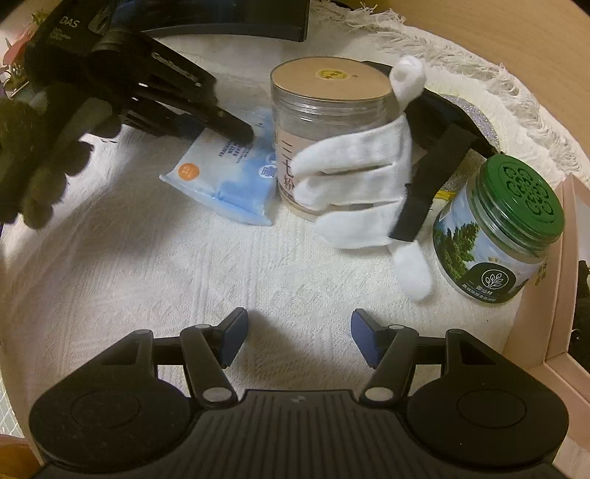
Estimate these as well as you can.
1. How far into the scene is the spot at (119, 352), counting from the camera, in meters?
0.067 meters
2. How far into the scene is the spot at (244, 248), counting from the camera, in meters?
0.177 meters
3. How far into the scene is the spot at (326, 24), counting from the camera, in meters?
0.246 meters
